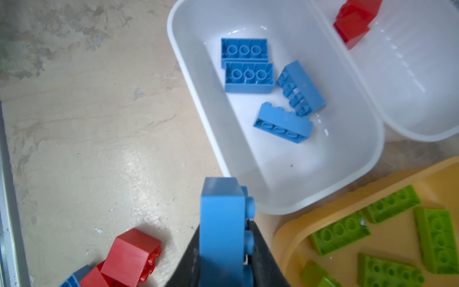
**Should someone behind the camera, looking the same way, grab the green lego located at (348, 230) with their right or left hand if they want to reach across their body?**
left

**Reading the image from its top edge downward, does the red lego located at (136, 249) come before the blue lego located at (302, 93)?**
no

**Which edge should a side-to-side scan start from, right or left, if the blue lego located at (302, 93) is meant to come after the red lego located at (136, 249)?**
left

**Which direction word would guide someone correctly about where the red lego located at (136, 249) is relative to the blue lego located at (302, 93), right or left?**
left

